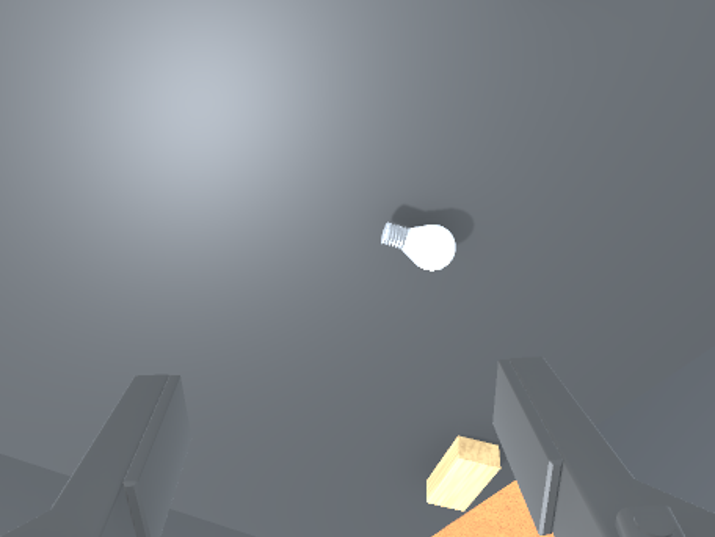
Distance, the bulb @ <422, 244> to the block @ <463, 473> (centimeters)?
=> 21.3 centimeters
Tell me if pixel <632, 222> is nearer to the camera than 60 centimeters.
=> yep
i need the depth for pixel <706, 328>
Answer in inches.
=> 13.6 inches
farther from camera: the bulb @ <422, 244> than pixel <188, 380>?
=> nope
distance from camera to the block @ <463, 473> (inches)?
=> 16.9 inches
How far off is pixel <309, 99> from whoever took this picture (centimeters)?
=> 27.7 centimeters
